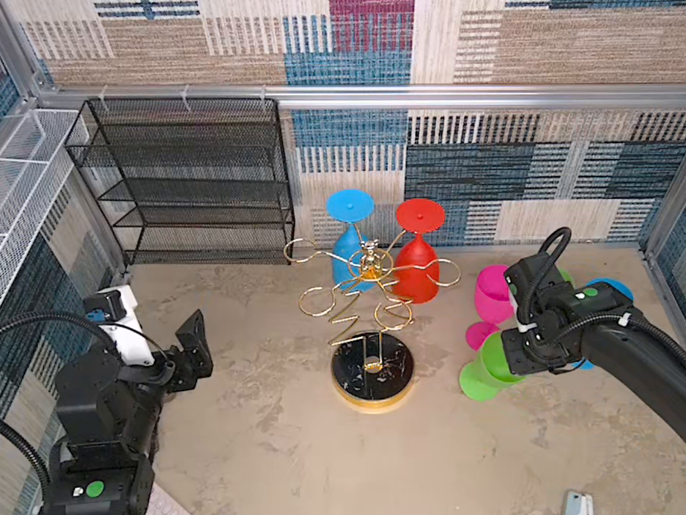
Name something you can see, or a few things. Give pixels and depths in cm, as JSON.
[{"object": "silver stapler", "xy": [579, 512], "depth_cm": 84.6}]
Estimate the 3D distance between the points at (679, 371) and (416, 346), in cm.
58.1
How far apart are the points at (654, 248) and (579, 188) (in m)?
0.25
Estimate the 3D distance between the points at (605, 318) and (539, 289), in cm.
10.5
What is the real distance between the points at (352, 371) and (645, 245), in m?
0.74
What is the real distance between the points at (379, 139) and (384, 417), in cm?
52.0
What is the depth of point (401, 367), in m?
1.01
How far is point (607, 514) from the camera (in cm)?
86.6
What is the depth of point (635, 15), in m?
0.88
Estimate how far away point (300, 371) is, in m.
1.04
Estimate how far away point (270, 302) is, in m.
1.15
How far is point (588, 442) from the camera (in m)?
0.95
